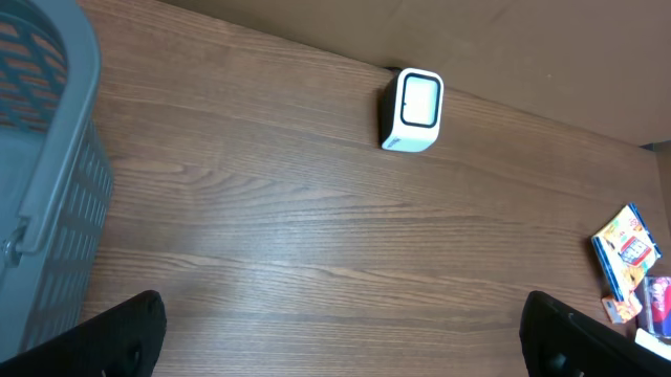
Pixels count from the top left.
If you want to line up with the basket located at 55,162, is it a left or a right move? Left
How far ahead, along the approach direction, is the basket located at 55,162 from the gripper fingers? About 11.0 centimeters
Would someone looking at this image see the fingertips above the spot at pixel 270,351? Yes
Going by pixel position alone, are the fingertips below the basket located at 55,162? Yes
